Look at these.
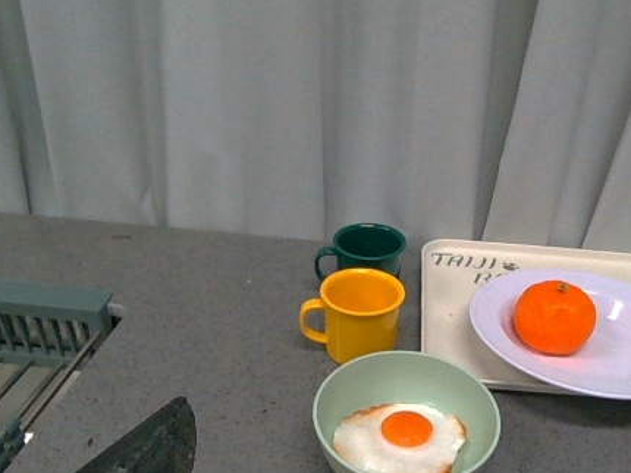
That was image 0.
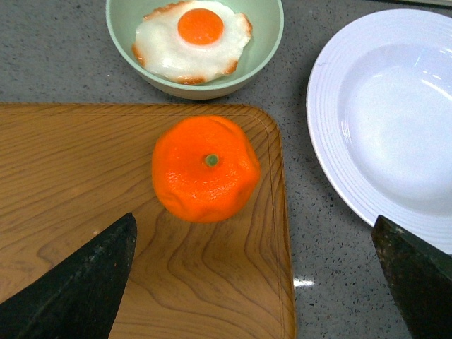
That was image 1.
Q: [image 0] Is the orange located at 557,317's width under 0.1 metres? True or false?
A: true
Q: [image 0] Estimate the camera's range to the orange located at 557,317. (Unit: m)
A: 0.539
